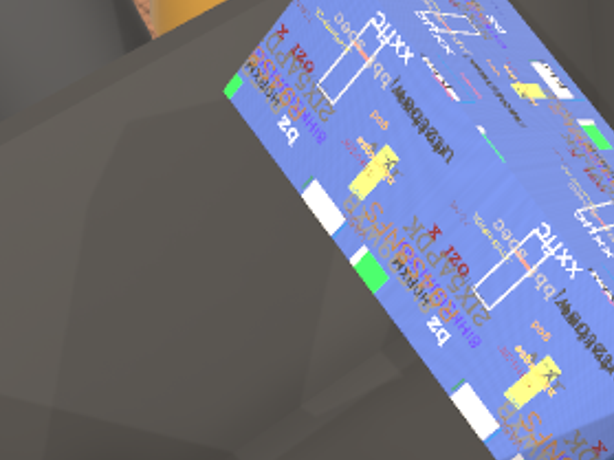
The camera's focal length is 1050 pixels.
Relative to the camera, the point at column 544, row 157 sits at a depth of 0.317 m.
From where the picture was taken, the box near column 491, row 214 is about 0.302 m away.
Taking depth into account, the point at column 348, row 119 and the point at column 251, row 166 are 0.125 m apart.
